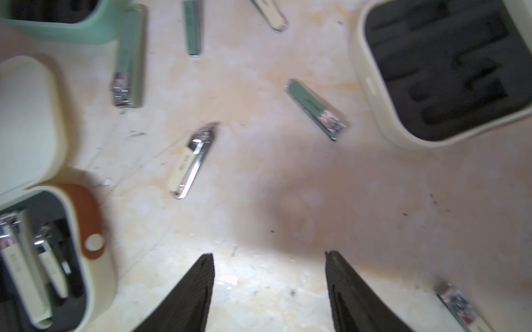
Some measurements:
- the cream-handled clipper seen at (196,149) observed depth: 5.9 inches
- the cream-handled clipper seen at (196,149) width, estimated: 0.7 inches
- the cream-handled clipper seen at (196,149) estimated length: 2.5 inches
